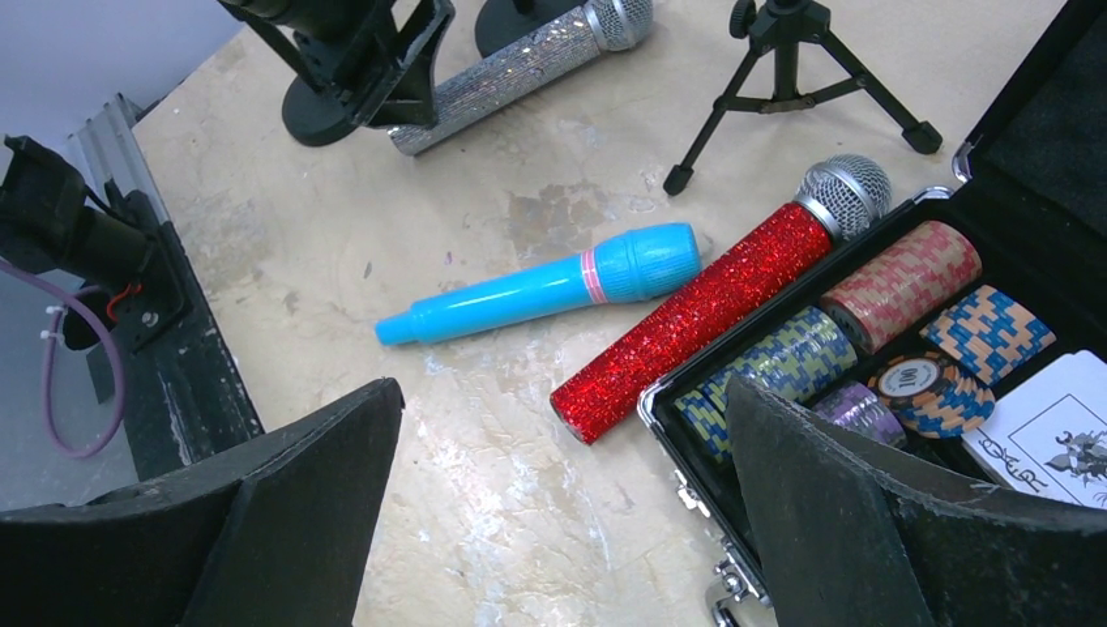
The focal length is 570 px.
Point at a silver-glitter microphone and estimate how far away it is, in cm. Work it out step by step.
Pixel: (563, 42)
Edges: (509, 46), (531, 91)
Span in pixels = sqrt((531 - 509)^2 + (91 - 46)^2) = 50 px
True span: about 3.8 cm
Depth = focal length * true span / span in pixels = 570 * 3.8 / 50 = 43.3 cm
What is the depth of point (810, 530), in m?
0.096
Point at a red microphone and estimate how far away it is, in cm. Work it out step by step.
Pixel: (843, 196)
Edges: (560, 416), (879, 166)
Span in pixels = sqrt((879 - 560)^2 + (416 - 166)^2) = 405 px
True span: about 22.7 cm
Depth = focal length * true span / span in pixels = 570 * 22.7 / 405 = 31.9 cm
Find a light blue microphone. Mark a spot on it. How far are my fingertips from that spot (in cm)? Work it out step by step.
Where the fingertips would meet: at (556, 421), depth: about 14.8 cm
Light blue microphone: at (636, 268), depth: about 34.3 cm
Ahead = object depth - fingertip depth = 34.3 - 14.8 = 19.5 cm
Right of the fingertips: about 4.6 cm
Down from the fingertips: about -5.8 cm
Total distance = sqrt(ahead^2 + right^2 + down^2) = sqrt(19.5^2 + 4.6^2 + (-5.8)^2) = 20.9 cm
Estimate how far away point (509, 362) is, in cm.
39.3
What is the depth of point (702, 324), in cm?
32.3
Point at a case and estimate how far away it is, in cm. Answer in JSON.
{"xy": [1024, 208], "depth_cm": 28.1}
